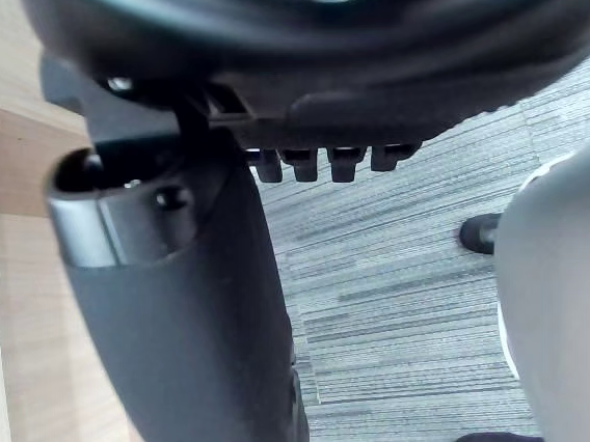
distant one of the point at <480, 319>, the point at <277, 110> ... point at <480, 319>
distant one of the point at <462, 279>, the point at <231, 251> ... point at <462, 279>
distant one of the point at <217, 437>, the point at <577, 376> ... point at <577, 376>
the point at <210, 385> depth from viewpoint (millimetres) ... 67
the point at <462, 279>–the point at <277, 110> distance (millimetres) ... 575
